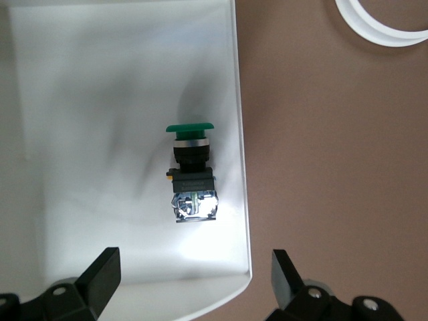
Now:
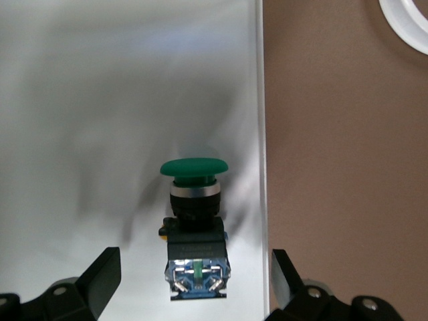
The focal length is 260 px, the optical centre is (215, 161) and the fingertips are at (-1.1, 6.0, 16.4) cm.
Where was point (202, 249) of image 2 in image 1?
[197, 184]
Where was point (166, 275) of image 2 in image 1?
[173, 204]
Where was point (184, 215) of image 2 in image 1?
[183, 160]
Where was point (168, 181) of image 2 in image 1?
[171, 141]
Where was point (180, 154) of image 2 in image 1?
[180, 120]
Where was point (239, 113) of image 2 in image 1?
[221, 91]
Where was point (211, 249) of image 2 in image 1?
[203, 184]
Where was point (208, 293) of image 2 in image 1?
[202, 217]
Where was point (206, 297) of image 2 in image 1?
[201, 219]
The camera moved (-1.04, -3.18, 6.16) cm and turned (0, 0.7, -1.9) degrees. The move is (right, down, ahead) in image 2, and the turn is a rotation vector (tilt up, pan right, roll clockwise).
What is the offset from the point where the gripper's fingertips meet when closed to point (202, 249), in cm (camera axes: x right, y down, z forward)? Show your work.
Same point in image 1: (197, 184)
Lens distortion: small
Without the rotation = (197, 184) rotated by (0, -0.7, 1.9) degrees = (193, 183)
Shift in y = 183 - 249 = -66 px
Pixels from centre = 183 - 161 = 22 px
Depth = (focal length * move down - pixels from centre * move ahead) / shift = (260 * (-3.18) - 22 * 6.16) / (-66) = (-826.8 - 135.52) / (-66) = -962.32 / (-66) = 14.6 cm
Right of the camera = (x - centre x) * depth / focal length = (202 - 215) * 14.6 / 260 = -0.7 cm
Down from the camera = (y - centre y) * depth / focal length = (249 - 161) * 14.6 / 260 = 4.9 cm
Offset = (right, down, depth) - fingertips = (-0.7, 4.9, 14.6) - (-1.1, 6.0, 16.4) = (0.4, -1.1, -1.8) cm
Would closing now pinch that exact spot? maybe
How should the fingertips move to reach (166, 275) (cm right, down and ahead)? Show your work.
Same point in image 1: (173, 204)
Lens distortion: small
Without the rotation = (173, 204) rotated by (0, -0.7, 1.9) degrees = (168, 203)
Shift in y = 203 - 275 = -72 px
Pixels from centre = 203 - 161 = 42 px
Depth = (focal length * move down - pixels from centre * move ahead) / shift = (260 * (-3.18) - 42 * 6.16) / (-72) = (-826.8 - 258.72) / (-72) = -1085.52 / (-72) = 15.1 cm
Right of the camera = (x - centre x) * depth / focal length = (166 - 215) * 15.1 / 260 = -2.8 cm
Down from the camera = (y - centre y) * depth / focal length = (275 - 161) * 15.1 / 260 = 6.6 cm
Offset = (right, down, depth) - fingertips = (-2.8, 6.6, 15.1) - (-1.1, 6.0, 16.4) = (-1.7, 0.6, -1.3) cm
Would closing now pinch that exact spot? yes
